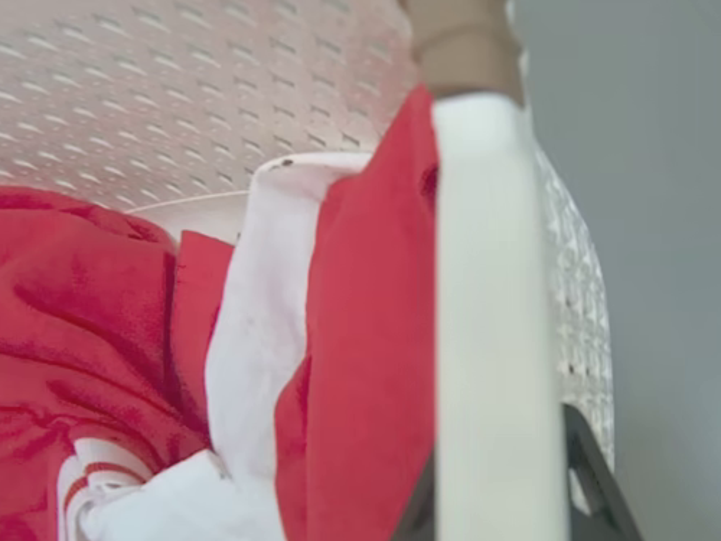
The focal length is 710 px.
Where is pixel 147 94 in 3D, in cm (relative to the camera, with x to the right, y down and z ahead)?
(-5.8, -4.9, 21.9)

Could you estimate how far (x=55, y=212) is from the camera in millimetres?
226

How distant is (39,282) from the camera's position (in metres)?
0.212

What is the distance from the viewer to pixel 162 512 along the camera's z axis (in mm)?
181

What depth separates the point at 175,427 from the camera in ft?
0.669

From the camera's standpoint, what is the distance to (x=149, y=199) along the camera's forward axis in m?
0.256

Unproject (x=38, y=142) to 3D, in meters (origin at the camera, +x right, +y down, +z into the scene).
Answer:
(-0.095, -0.038, 0.237)

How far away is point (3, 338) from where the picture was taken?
0.205 m

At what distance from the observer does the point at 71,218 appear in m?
0.223

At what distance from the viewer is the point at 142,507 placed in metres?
0.182

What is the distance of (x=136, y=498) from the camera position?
184 millimetres

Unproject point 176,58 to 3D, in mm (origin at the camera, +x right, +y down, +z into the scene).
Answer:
(-47, -55, 205)
